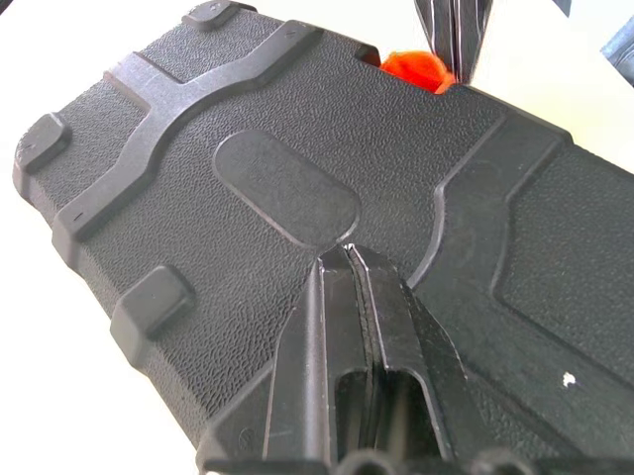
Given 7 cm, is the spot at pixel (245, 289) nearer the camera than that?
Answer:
no
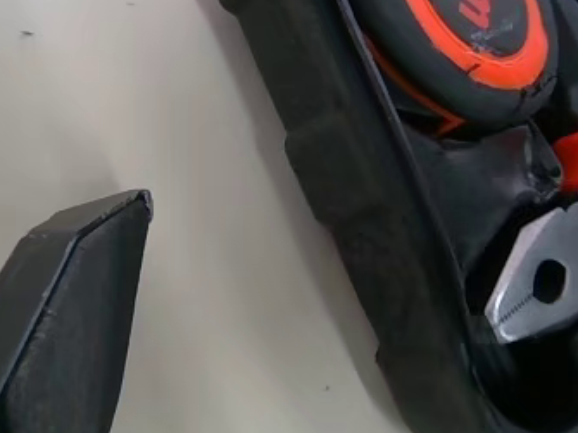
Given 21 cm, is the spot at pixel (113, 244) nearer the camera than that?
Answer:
yes
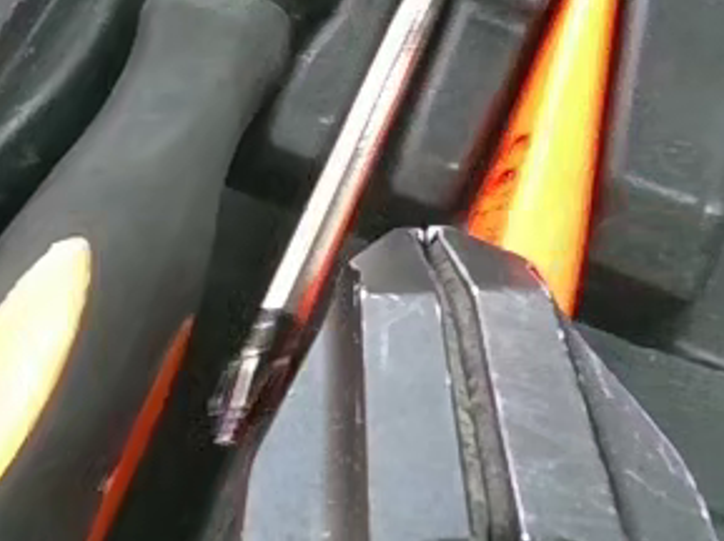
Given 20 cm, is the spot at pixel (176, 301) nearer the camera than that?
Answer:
yes
